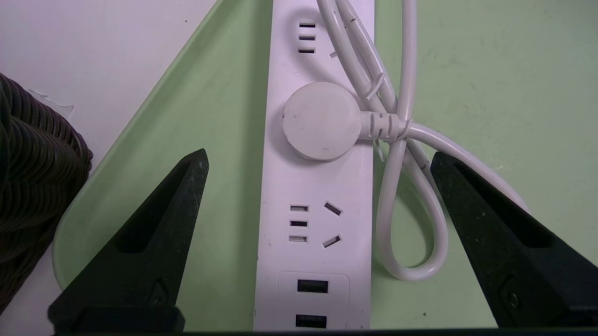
please estimate depth for the pale green tray
Answer in cm.
Answer: 16 cm
how wide would u say the round white plug is
Answer in cm.
Answer: 3 cm
How far away from the viewer does the power strip sit? Answer in cm.
Answer: 13 cm
